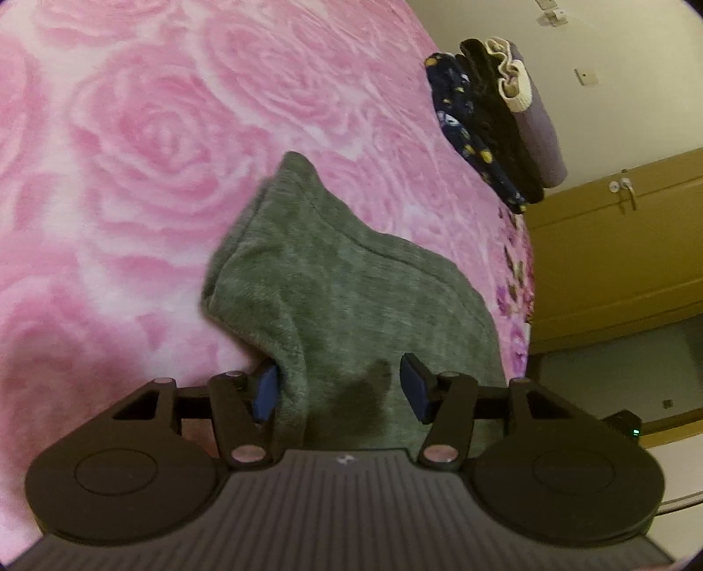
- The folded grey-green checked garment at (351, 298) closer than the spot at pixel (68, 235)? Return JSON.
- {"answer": false}
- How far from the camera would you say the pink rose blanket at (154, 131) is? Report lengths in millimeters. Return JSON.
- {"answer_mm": 133}
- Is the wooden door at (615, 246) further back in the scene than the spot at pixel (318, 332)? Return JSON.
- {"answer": true}
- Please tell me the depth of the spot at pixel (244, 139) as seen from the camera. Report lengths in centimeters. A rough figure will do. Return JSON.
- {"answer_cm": 18}
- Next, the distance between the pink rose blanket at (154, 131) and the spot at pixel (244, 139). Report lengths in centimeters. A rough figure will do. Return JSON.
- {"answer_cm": 6}
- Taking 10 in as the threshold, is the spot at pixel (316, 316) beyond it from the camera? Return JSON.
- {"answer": false}
